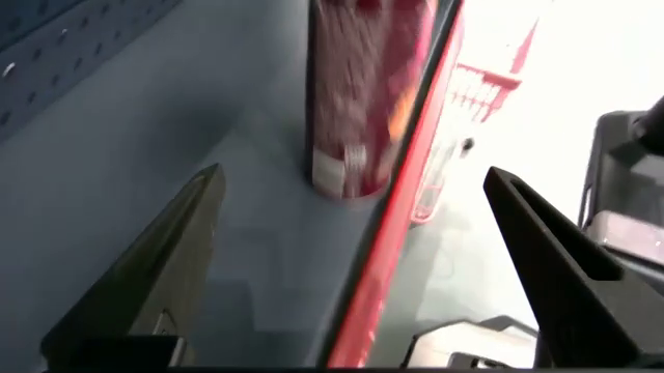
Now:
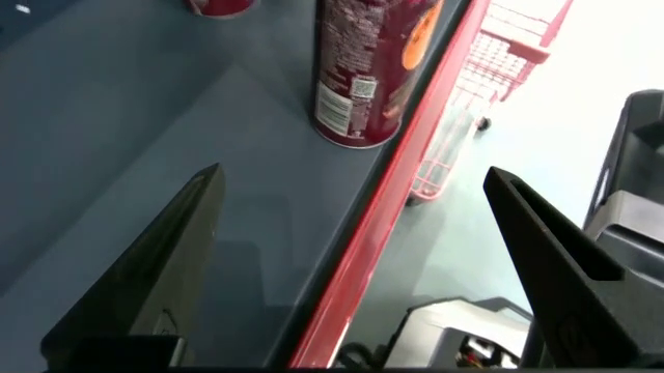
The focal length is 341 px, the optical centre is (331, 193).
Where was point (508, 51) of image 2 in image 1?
[483, 80]
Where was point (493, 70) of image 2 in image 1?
[471, 99]
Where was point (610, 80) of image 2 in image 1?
[582, 94]
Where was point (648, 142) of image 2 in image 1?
[623, 161]
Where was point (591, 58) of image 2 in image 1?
[562, 75]
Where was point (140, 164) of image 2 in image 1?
hidden
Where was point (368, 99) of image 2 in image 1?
[360, 159]
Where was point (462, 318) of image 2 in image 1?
[468, 340]
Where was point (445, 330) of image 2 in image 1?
[453, 355]
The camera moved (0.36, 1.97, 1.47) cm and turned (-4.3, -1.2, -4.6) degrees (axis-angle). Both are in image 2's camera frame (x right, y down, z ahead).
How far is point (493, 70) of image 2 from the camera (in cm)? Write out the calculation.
Match in image 1: (471, 99)
Lens distortion: small
Corrected for the turn = (471, 99) rotated by (4.3, 1.2, 4.6) degrees = (491, 82)
Disparity in y = 82 - 70 = 12 px
Pixels from centre = 82 - 193 = -111 px
Depth = (focal length * move down - pixels from centre * move ahead) / disparity = (341 * 1.97 - (-111) * 1.47) / 12 = (671.77 - (-163.17)) / 12 = 834.94 / 12 = 69.6 cm
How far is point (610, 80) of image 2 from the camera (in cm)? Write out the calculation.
Match in image 1: (582, 94)
Lens distortion: small
Corrected for the turn = (582, 94) rotated by (4.3, 1.2, 4.6) degrees = (608, 86)
Disparity in y = 86 - 80 = 6 px, too small to triangulate
Depth by eye ~ 149.3 cm
